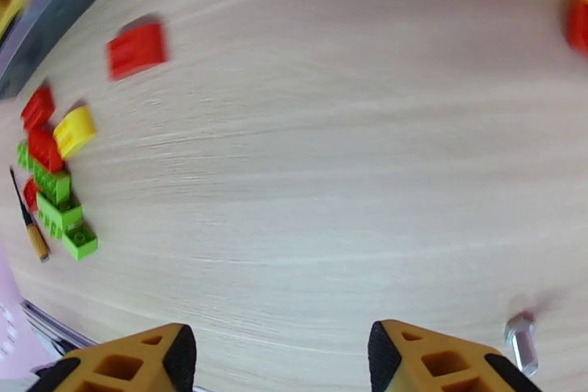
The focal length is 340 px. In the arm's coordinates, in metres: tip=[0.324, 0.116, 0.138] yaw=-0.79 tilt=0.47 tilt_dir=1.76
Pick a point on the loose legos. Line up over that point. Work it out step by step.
Loose legos: at (57, 200)
Spot straight below the gripper: (362, 206)
Error right in the image ≈ -0.315 m
Error up in the image ≈ -0.029 m
Image right, in the arm's axes = (cos(yaw), sin(yaw)) = (cos(-0.79), sin(-0.79)) = (0.704, -0.710)
Image up, in the arm's axes = (-sin(yaw), cos(yaw)) = (0.710, 0.704)
Move = error right × image right + error up × image up = -0.315 × (0.704, -0.710) + (-0.029) × (0.710, 0.704) = (-0.242, 0.203) m
Target = tip + move = (0.324, 0.116) + (-0.242, 0.203) = (0.082, 0.319) m
Distance to move = √((-0.242)² + 0.203²) = 0.316 m
Lined up before moving (within 0.02 m)? 0.316 ≥ 0.02, so no
